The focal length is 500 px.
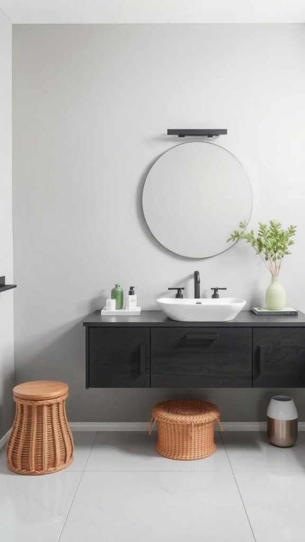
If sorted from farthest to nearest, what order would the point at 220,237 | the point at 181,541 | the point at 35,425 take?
1. the point at 220,237
2. the point at 35,425
3. the point at 181,541

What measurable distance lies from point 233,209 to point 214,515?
69.5 inches

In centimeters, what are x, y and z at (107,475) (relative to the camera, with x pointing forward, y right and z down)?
(262, -23, 107)

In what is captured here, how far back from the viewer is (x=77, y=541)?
202 cm

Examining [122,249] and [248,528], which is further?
[122,249]

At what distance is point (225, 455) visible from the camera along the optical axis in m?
2.87

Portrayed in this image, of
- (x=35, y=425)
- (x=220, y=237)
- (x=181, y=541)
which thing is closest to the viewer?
(x=181, y=541)

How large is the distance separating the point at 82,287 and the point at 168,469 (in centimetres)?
122

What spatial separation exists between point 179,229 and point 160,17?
1.30m

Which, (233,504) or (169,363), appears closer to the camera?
(233,504)

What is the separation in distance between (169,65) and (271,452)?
2425 millimetres

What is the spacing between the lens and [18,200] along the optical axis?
3193mm

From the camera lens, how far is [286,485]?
97.8 inches

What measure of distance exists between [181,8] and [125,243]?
144 centimetres

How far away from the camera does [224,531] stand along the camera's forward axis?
209 cm

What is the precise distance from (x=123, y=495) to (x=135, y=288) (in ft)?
4.13

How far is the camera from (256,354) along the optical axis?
2.79 metres

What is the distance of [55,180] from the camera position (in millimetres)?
3184

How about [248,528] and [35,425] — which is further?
[35,425]

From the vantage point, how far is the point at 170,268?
320 cm

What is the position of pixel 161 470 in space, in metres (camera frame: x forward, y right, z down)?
(2.67, 0.05, 1.07)

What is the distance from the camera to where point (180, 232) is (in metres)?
3.17

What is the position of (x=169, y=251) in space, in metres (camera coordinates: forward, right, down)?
(3.20, 0.11, -0.13)
